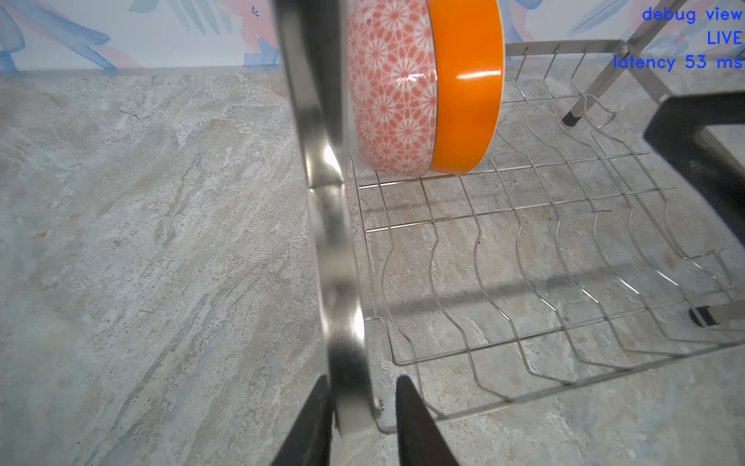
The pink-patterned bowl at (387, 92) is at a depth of 0.14m.
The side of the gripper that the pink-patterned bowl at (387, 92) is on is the right.
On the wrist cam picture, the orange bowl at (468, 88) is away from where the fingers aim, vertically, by 0.09m up.
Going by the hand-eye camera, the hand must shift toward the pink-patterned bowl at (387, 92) up.
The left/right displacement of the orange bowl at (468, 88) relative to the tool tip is 0.06m to the right.
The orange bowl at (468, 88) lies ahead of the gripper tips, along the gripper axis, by 0.10m.
